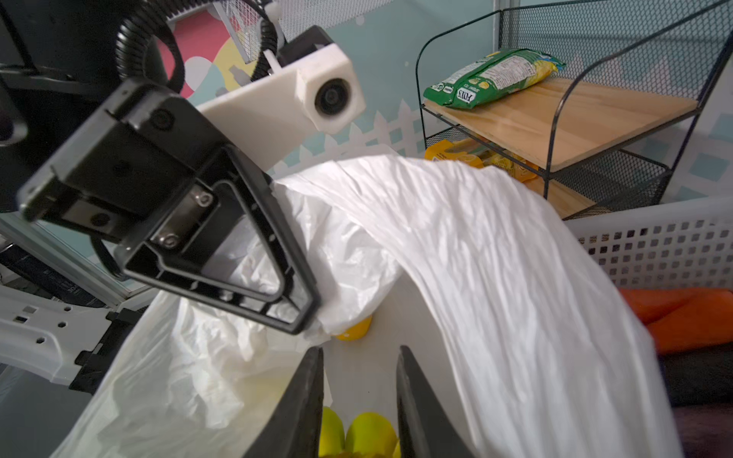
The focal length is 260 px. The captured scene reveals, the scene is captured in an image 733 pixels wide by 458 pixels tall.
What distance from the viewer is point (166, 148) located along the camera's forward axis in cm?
10.1

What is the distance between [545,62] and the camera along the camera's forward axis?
0.358 meters

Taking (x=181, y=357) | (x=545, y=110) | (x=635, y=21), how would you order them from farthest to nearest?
(x=635, y=21), (x=545, y=110), (x=181, y=357)

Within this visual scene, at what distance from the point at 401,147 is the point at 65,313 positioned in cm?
60.2

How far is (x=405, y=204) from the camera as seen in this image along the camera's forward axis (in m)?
0.081

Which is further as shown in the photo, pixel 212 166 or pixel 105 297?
pixel 105 297

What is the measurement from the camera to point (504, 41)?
539 mm

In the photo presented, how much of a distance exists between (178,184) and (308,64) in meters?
0.082

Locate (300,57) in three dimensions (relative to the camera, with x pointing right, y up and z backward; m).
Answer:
(-0.032, 0.080, -0.136)

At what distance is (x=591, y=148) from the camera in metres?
0.243

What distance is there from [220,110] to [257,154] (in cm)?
2.7

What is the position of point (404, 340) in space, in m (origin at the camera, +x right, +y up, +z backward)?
(0.050, -0.129, -0.292)

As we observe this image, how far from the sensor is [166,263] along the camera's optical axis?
10.2 cm

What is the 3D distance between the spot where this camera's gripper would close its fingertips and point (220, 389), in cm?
6.0

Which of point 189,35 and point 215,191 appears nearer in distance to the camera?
point 215,191

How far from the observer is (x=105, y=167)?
9.4 cm

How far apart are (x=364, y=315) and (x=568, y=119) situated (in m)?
0.332

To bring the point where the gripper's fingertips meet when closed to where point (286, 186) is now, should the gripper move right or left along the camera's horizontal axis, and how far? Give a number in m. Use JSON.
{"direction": "left", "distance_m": 0.033}

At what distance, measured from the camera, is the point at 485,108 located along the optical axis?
0.366 meters

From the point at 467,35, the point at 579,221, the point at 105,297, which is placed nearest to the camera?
the point at 579,221

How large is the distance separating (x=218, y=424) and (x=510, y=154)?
33.1 cm

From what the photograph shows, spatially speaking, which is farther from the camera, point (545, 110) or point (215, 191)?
point (545, 110)

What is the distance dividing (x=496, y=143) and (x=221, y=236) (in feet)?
1.023

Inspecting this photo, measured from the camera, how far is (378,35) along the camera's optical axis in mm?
491

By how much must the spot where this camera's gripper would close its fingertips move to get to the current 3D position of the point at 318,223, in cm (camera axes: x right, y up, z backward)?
(-1.6, 4.9, -0.9)

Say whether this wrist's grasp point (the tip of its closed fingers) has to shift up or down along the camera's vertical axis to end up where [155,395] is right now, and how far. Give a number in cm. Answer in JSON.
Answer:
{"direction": "down", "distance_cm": 1.7}

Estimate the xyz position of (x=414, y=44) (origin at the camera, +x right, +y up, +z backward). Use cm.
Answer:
(10.7, 32.9, -51.5)
